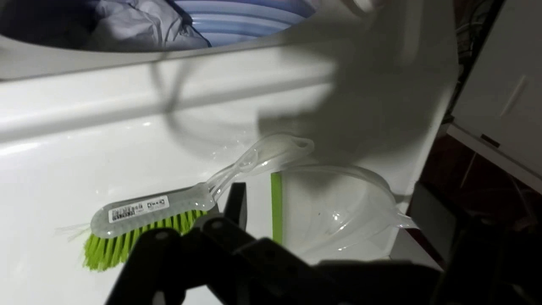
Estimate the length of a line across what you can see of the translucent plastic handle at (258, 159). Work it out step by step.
Physical size ≈ 12.4 cm
Edges: (208, 184), (302, 138)
Apparent size = sqrt((302 - 208)^2 + (184 - 138)^2) = 105 px
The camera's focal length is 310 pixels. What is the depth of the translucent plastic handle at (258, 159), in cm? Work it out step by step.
Distance from the camera = focal length * physical size / apparent size = 310 * 12.4 / 105 = 36.6 cm
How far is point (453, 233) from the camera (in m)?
0.127
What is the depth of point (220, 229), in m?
0.112
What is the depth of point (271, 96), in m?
0.341
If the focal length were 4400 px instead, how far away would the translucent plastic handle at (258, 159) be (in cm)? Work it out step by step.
Distance from the camera = focal length * physical size / apparent size = 4400 * 12.4 / 105 = 519.6 cm
